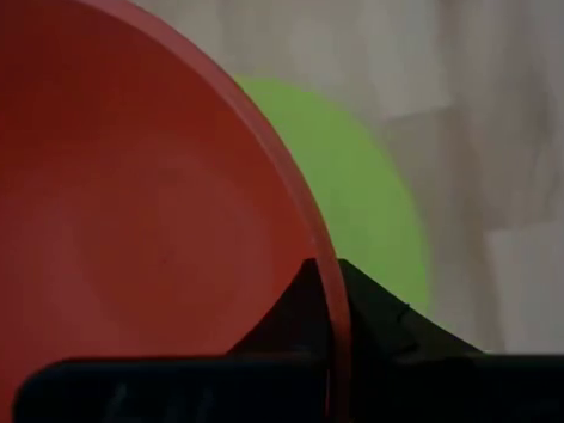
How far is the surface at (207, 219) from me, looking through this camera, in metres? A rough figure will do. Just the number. 0.13
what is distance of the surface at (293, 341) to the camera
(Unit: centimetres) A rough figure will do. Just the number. 6
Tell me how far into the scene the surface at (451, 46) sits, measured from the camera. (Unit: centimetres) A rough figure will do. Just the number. 24
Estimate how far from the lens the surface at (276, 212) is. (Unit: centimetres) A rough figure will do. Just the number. 12
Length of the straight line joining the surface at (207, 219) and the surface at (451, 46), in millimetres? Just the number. 202
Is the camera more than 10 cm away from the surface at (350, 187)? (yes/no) yes
